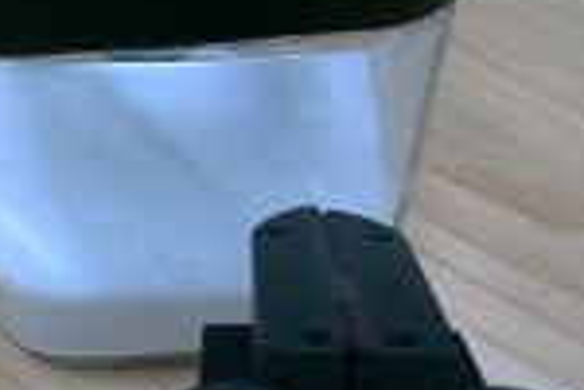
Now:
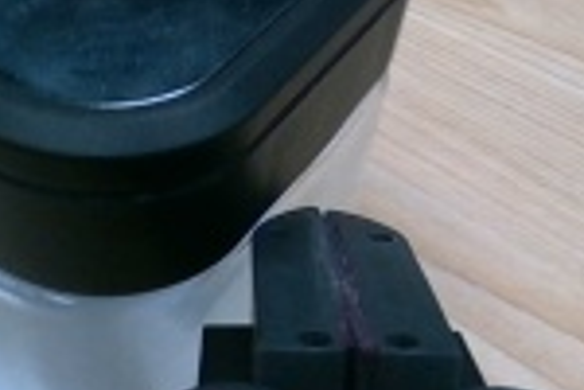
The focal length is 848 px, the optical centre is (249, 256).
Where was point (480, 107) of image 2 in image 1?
hidden
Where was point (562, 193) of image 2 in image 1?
[519, 77]
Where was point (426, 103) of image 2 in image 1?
out of view
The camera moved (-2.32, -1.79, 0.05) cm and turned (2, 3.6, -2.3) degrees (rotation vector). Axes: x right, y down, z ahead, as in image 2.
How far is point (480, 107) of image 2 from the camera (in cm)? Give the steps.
In image 1: hidden, so can't triangulate
Depth by eye ≈ 22.8 cm
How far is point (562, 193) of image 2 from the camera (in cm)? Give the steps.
In image 1: (519, 77)
Lens distortion: small
Corrected for the turn = (519, 77) rotated by (-2, -3.6, 2.3) degrees = (466, 120)
Shift in x = 466 - 562 = -96 px
Pixels from centre = 466 - 249 = 217 px
Depth = (focal length · move right - pixels from centre · move ahead) / shift = (848 · (-2.32) - 217 · 0.05) / (-96) = (-1967.36 - 10.85) / (-96) = -1978.21 / (-96) = 20.6 cm
